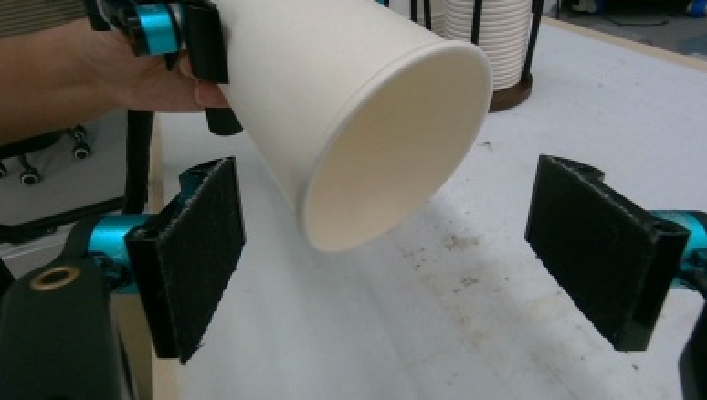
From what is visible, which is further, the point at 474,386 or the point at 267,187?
the point at 267,187

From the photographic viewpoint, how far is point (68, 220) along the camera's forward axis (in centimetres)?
141.7

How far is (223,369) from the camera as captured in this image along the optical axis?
201 mm

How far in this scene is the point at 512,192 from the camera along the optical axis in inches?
10.98

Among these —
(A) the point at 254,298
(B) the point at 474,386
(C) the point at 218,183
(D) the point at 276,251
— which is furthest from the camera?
(D) the point at 276,251

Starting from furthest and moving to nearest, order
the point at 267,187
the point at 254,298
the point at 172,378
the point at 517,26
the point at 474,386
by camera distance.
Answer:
the point at 517,26 → the point at 267,187 → the point at 254,298 → the point at 172,378 → the point at 474,386

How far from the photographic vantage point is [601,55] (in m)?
0.441

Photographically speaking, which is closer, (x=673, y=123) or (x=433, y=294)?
(x=433, y=294)

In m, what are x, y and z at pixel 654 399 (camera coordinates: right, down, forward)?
(0.128, 0.085, 0.167)

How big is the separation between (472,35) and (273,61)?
27.4 centimetres

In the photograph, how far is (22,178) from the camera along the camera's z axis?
1.658 metres

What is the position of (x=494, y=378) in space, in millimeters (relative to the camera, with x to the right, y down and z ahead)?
(65, 82, 181)

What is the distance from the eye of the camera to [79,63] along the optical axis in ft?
0.795

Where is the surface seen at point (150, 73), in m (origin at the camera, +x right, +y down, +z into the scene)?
(-0.125, -0.077, 0.243)

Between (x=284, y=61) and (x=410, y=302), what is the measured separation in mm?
154

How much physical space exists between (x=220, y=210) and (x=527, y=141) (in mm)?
293

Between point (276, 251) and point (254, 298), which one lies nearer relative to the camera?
point (254, 298)

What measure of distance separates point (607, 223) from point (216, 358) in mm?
193

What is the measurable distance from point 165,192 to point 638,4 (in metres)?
3.630

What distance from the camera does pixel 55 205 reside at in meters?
1.499

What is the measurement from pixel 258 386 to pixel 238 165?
0.678 ft

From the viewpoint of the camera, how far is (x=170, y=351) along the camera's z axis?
74 millimetres

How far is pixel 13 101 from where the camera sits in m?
0.268
